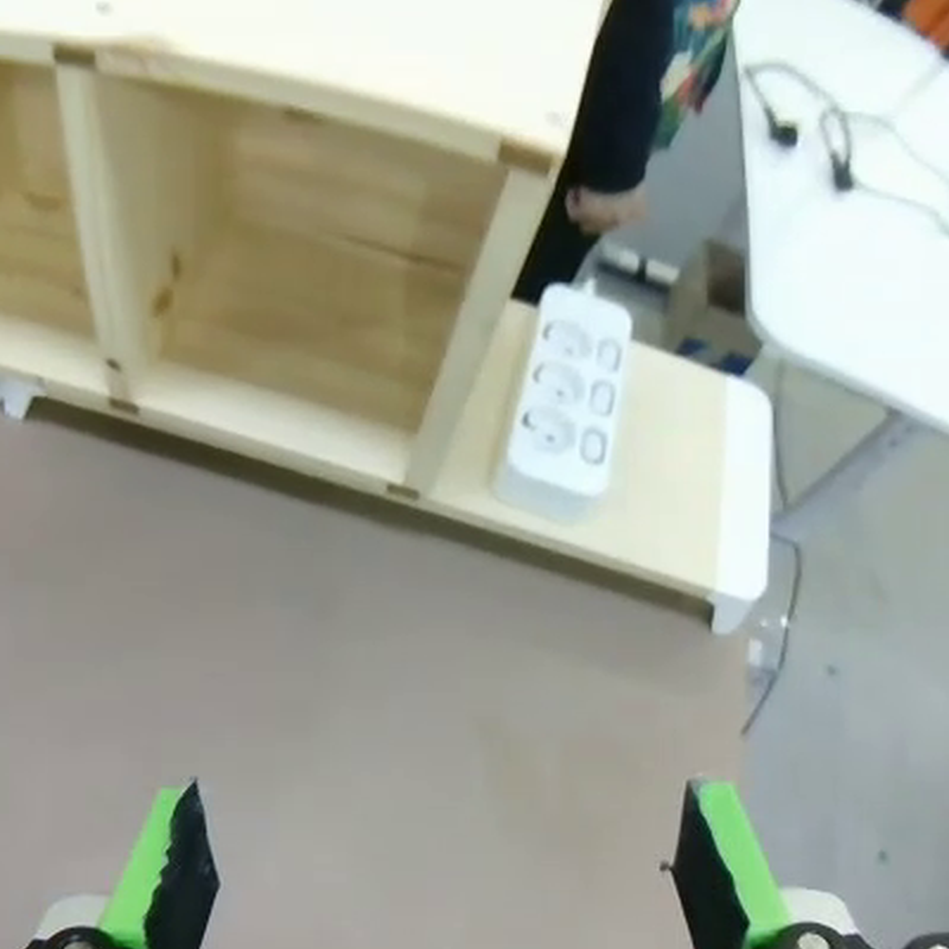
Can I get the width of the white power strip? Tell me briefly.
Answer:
About 6.8 centimeters.
